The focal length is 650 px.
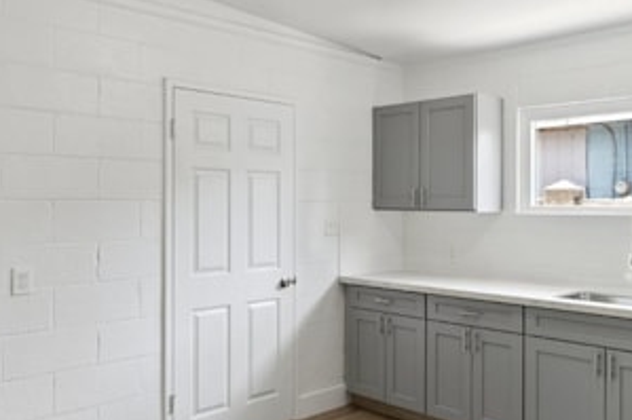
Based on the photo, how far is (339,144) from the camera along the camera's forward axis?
4527mm

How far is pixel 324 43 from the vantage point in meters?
4.37

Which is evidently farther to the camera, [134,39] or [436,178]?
[436,178]

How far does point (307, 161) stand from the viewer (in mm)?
4342

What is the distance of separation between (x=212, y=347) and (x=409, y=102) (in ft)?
6.91

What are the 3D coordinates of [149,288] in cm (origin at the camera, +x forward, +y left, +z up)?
(362, 84, -40)

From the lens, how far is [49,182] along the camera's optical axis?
328 centimetres

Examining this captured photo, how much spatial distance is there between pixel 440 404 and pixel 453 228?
1.26 m

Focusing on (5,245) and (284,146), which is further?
(284,146)

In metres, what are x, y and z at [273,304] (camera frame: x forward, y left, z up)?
(4.16, 0.24, -0.58)

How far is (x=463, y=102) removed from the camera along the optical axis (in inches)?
160

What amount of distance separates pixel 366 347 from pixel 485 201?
124cm

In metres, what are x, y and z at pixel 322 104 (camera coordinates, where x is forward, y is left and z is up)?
(4.41, -0.06, 0.72)

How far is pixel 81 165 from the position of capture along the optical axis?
11.0 ft

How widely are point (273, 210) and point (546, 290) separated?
173cm

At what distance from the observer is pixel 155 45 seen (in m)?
3.61

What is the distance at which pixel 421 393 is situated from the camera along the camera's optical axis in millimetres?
3976

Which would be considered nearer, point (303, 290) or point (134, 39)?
point (134, 39)

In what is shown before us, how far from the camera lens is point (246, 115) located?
3993mm

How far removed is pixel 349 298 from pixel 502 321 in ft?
4.15

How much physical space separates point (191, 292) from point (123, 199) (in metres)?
0.64
